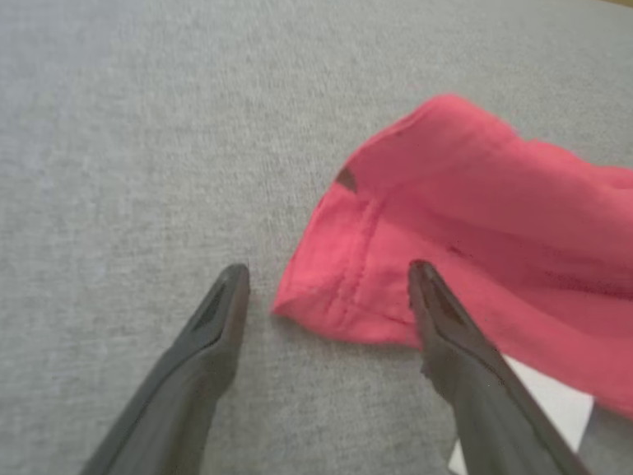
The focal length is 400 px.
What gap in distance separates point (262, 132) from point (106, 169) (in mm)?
50

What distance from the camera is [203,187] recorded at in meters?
0.12

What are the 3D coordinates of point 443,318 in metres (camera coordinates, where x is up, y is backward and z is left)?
(-0.017, -0.085, -0.027)

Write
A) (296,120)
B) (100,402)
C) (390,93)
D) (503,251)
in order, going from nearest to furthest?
(100,402), (503,251), (296,120), (390,93)

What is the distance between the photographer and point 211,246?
4.41 inches

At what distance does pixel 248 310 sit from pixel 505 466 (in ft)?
0.20

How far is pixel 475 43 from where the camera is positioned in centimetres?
20.6

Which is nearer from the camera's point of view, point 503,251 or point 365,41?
point 503,251

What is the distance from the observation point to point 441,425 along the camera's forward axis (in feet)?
0.33

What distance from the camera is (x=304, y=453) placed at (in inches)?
3.56

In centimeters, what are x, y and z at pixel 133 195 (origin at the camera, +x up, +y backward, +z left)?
(1.2, -11.6, 5.2)

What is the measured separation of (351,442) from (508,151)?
76 mm

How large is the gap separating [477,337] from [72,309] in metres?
0.09

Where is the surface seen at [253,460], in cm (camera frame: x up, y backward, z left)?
(-4.9, -8.8, 1.4)

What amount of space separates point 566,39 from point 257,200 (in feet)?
0.76

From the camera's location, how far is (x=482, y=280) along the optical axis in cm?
11.1

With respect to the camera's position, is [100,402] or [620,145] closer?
[100,402]

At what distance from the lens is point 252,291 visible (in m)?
0.11

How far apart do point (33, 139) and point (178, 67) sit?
0.185ft

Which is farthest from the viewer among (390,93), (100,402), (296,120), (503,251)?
(390,93)

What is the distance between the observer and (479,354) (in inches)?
2.94

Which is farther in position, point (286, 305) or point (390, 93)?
point (390, 93)

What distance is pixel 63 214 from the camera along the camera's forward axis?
0.11 metres
